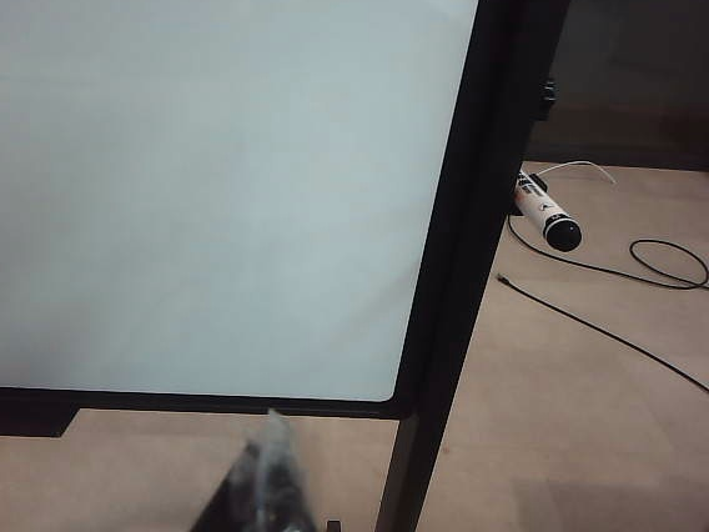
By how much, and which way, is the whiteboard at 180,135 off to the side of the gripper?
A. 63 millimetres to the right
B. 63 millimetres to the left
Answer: B. 63 millimetres to the left
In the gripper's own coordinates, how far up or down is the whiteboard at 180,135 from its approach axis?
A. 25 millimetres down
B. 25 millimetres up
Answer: A. 25 millimetres down
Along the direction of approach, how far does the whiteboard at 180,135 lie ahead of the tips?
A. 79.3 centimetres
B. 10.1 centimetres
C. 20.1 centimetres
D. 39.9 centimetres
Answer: C. 20.1 centimetres
